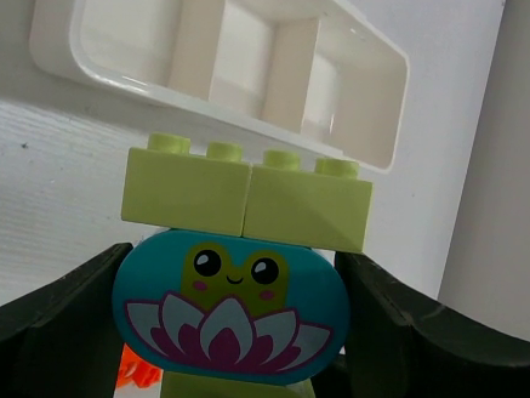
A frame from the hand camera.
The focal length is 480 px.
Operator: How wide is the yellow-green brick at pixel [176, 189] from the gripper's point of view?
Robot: About 1.9 cm, judging by the image.
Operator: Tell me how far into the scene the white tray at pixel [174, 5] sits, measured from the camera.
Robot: The camera is 27.1 cm from the white tray at pixel [174, 5].
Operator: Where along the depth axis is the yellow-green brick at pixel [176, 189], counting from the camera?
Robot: Somewhere near 12.0 cm.
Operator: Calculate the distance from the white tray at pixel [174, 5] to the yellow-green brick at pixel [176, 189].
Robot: Looks like 18.9 cm.
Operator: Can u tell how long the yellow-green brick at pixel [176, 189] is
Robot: It measures roughly 3.1 cm.
